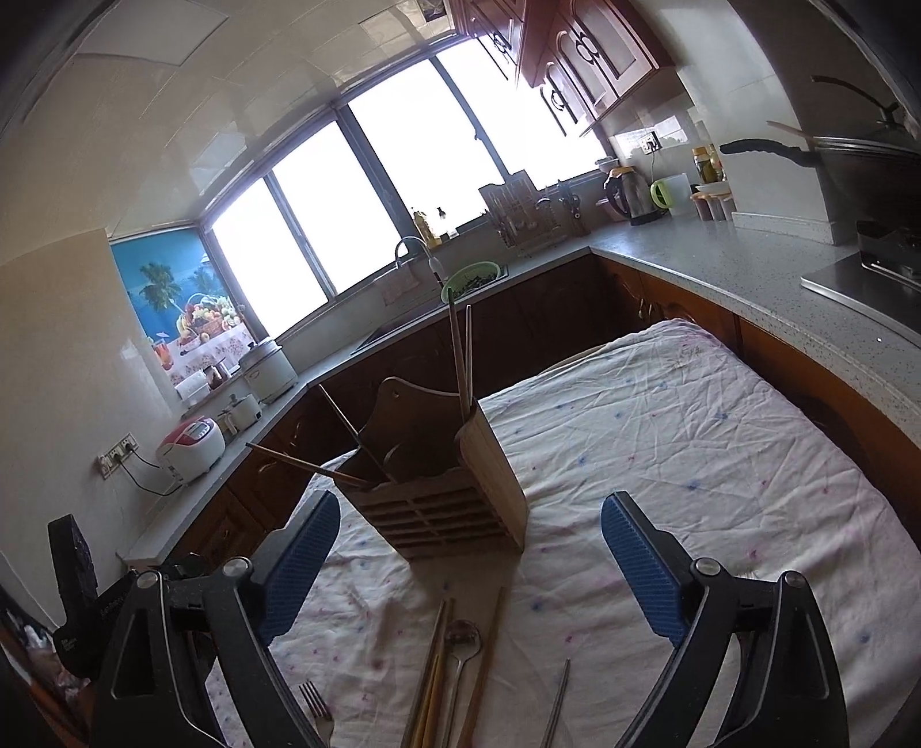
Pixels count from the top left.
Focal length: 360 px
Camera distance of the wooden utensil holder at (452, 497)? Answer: 29.4 centimeters
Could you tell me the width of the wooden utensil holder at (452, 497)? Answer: 19.0 centimeters
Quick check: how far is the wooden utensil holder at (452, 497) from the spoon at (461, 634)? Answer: 12.0 centimeters
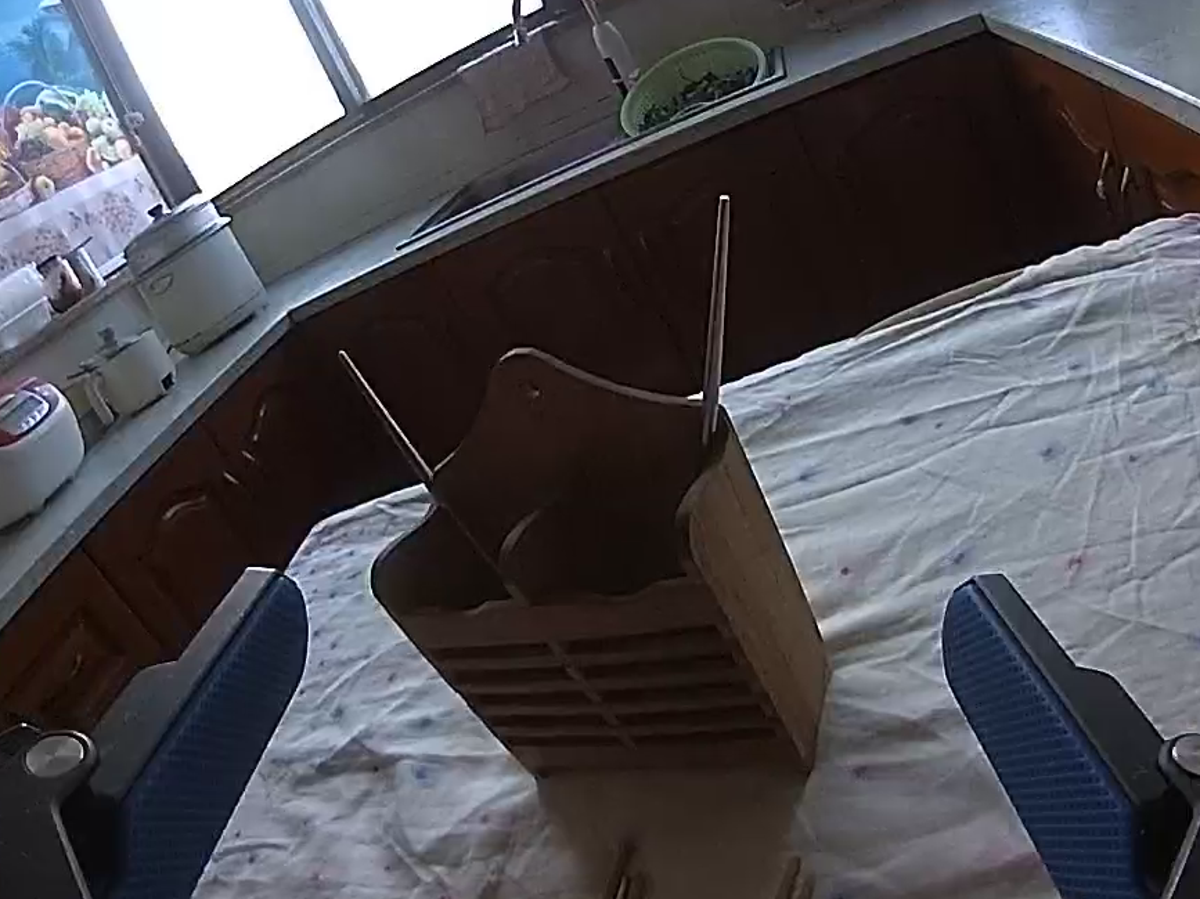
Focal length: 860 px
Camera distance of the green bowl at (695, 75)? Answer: 166.6 centimeters
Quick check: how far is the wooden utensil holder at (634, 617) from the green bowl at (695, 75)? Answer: 152.3 centimeters
